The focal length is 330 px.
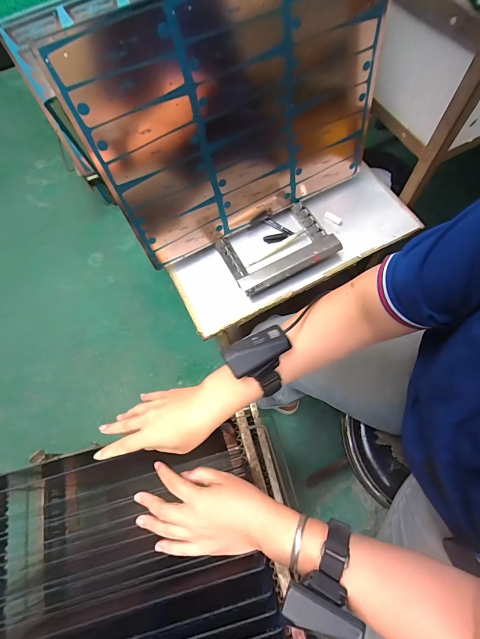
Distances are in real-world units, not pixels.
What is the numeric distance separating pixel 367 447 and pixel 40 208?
149.5 centimetres

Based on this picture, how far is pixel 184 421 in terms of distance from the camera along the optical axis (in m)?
0.38

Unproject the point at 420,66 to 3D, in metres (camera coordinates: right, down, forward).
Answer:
(0.281, -0.393, 0.512)

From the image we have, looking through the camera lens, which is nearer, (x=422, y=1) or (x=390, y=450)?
(x=422, y=1)

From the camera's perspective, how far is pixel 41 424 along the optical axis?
100.5 cm

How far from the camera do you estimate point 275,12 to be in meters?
0.42

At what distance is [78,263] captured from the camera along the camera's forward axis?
1.24 meters

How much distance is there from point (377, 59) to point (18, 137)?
1655 millimetres

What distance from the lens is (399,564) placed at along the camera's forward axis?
12.35 inches

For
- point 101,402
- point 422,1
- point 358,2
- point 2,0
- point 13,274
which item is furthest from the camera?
point 13,274

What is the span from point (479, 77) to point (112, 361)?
1044mm

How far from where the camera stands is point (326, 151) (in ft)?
1.96

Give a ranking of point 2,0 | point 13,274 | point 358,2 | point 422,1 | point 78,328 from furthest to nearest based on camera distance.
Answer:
point 13,274 > point 78,328 > point 2,0 > point 358,2 > point 422,1

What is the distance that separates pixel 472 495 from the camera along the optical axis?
0.28 metres

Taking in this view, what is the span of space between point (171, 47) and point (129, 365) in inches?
32.46

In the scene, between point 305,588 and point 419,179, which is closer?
point 305,588

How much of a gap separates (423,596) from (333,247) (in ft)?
1.56

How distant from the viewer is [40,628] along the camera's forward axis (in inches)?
14.68

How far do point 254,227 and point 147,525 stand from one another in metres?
0.52

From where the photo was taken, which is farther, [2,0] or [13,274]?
[13,274]

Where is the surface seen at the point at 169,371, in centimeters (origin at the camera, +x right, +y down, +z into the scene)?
(-22.3, 16.6, 104.2)

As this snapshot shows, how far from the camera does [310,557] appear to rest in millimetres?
331

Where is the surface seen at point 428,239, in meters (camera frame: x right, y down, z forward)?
(0.177, -0.075, 0.310)
